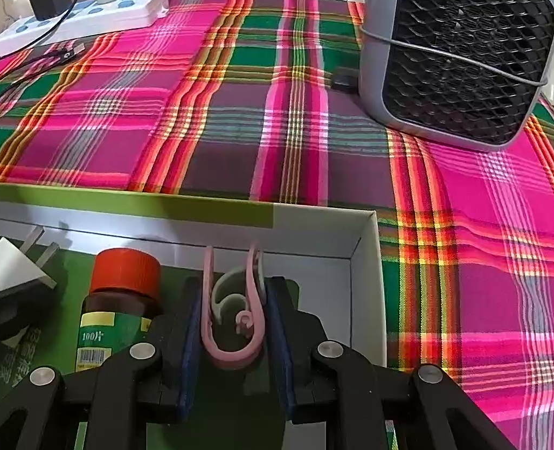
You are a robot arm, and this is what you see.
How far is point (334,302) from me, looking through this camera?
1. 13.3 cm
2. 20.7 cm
1
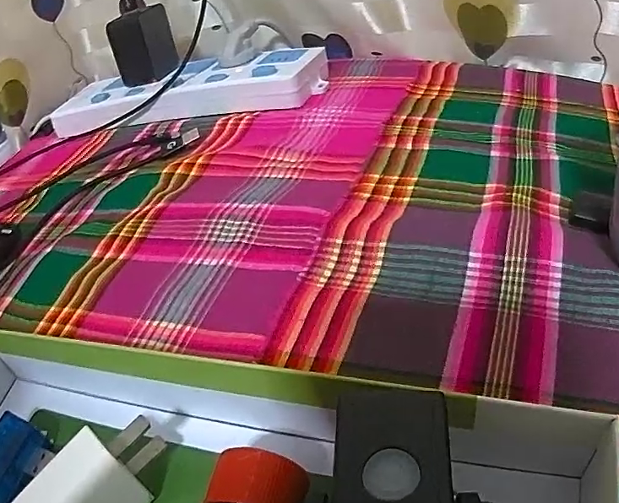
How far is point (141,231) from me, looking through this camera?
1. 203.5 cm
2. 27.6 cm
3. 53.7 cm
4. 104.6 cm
2
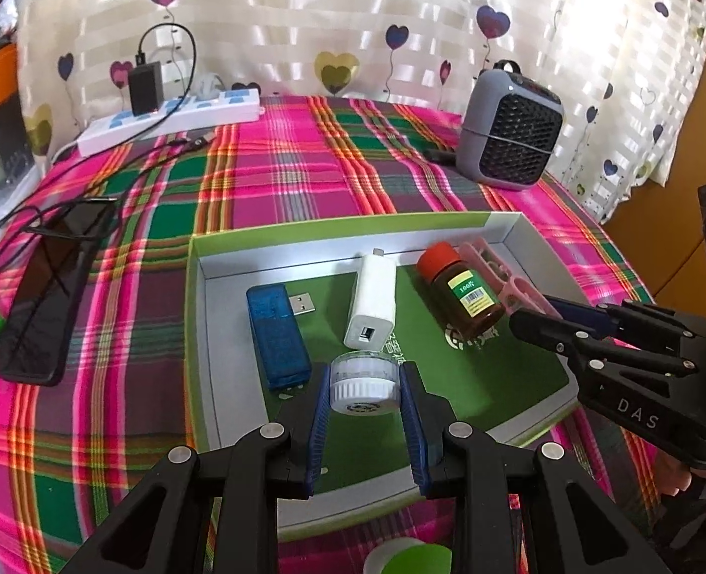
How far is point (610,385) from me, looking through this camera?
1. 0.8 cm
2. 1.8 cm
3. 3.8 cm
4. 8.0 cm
4
